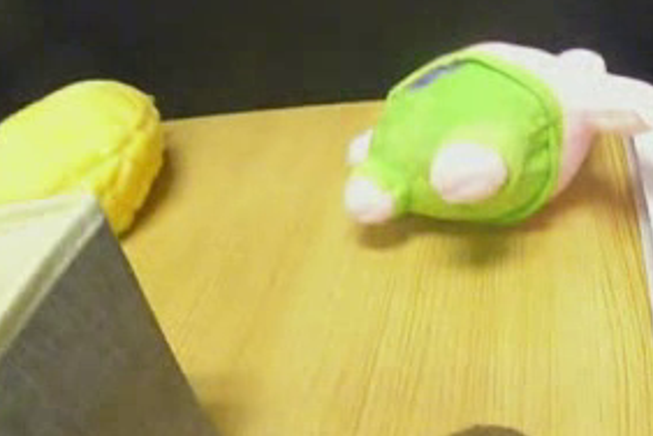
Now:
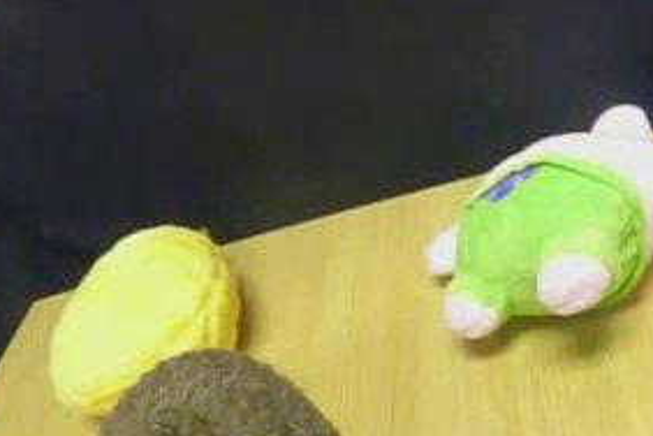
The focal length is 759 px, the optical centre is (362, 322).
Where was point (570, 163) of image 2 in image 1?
[498, 65]
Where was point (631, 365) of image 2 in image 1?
[518, 281]
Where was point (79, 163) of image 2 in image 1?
[60, 25]
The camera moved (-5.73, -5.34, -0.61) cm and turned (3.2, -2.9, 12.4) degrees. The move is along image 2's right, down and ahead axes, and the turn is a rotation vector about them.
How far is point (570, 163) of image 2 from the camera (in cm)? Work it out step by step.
In image 1: (498, 65)
Lens distortion: too large to triangulate
Estimated depth ≈ 41.6 cm
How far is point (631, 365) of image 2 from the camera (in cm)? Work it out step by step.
In image 1: (518, 281)
Lens distortion: too large to triangulate
Estimated depth ≈ 44.1 cm
